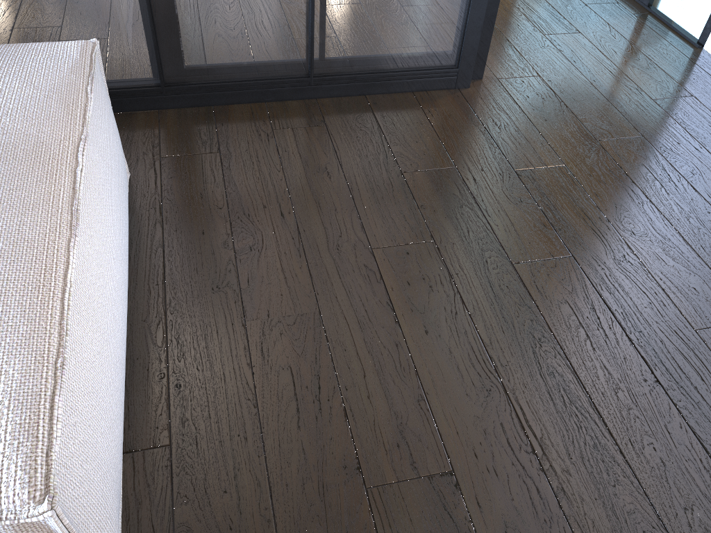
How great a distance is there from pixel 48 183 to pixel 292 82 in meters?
0.98

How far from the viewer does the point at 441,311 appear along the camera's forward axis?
4.16ft

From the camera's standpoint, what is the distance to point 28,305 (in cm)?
76

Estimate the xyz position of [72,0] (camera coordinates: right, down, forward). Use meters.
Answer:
(-0.69, -0.66, 1.49)

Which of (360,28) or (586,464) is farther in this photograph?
(360,28)

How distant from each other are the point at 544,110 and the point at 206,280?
1.17m

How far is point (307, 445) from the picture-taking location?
1.04m

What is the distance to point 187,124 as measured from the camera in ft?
5.55

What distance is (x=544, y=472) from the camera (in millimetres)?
1033

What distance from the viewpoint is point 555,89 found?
1949 millimetres

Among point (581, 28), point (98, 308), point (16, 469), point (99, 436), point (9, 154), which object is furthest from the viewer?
point (581, 28)

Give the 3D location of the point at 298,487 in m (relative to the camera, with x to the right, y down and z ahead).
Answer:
(-0.09, 0.35, 0.99)

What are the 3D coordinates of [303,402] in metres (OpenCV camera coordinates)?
(-0.09, 0.24, 1.10)

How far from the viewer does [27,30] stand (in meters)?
1.52

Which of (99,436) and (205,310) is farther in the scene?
(205,310)

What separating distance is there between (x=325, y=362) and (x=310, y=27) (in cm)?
98

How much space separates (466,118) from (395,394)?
99 centimetres

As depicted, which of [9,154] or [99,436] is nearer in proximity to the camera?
[99,436]

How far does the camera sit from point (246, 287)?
50.5 inches

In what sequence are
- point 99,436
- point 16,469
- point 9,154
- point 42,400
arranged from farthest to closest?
point 9,154, point 99,436, point 42,400, point 16,469

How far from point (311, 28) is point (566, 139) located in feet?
2.55

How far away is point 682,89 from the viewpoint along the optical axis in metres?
2.00

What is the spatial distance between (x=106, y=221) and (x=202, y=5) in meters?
0.81
